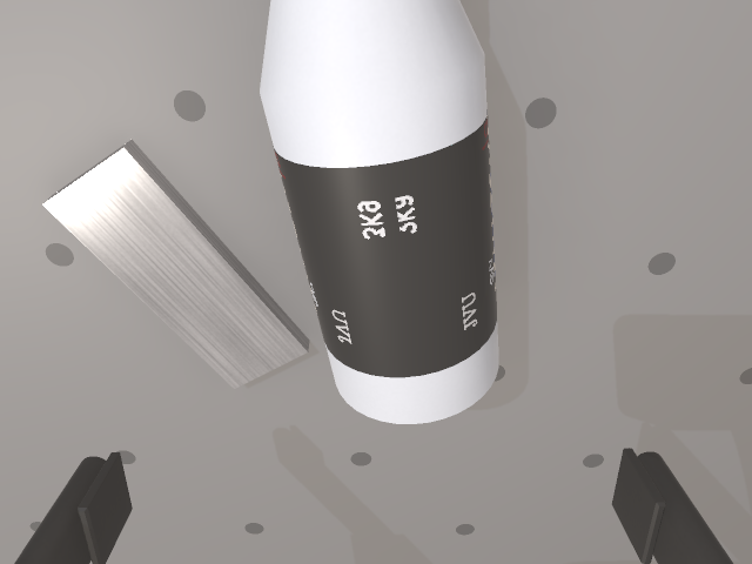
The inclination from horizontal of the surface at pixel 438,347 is 18°.
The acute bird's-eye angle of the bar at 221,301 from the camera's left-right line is 58°.
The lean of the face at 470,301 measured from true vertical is 50°.
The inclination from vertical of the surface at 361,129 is 84°.
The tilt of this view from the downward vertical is 34°.
